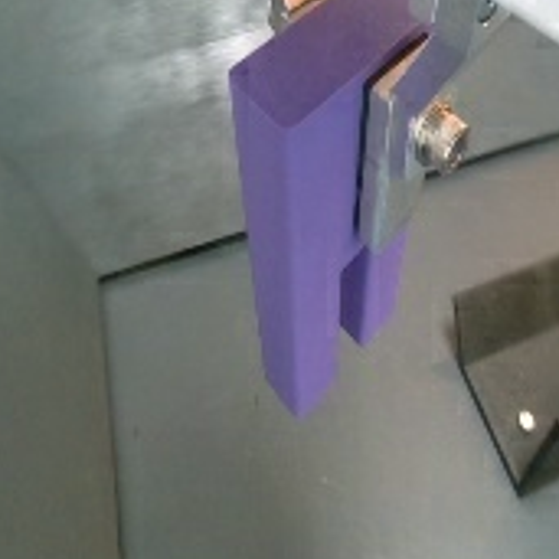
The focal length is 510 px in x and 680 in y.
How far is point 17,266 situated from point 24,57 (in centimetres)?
12.8

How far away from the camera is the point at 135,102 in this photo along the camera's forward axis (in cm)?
41.5

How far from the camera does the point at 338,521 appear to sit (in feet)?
1.06

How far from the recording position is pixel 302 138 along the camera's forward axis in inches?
4.84

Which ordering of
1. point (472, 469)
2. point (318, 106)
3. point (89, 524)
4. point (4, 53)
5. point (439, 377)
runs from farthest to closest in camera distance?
point (4, 53)
point (439, 377)
point (472, 469)
point (89, 524)
point (318, 106)

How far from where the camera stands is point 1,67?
0.40 m

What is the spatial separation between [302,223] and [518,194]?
0.38m

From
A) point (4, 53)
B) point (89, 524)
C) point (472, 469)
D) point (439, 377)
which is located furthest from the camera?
point (4, 53)

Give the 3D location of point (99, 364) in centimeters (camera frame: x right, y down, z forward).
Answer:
(-12.8, 4.6, 37.5)

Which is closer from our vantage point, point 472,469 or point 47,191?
point 472,469

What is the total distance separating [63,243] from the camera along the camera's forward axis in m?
0.41

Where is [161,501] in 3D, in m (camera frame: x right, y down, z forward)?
(-0.076, 0.108, 0.337)

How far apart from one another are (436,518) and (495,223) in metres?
0.21

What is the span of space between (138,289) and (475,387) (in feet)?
0.87

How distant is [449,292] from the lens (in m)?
0.41

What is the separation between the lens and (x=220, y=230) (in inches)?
17.03

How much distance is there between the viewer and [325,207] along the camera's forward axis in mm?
141

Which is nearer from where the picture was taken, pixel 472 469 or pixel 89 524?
pixel 89 524

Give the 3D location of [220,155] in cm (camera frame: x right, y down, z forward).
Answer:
(-4.8, -7.6, 42.7)

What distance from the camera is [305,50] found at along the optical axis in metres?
0.13

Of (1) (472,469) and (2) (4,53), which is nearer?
(1) (472,469)

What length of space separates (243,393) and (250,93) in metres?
0.27

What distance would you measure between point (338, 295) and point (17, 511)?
213mm
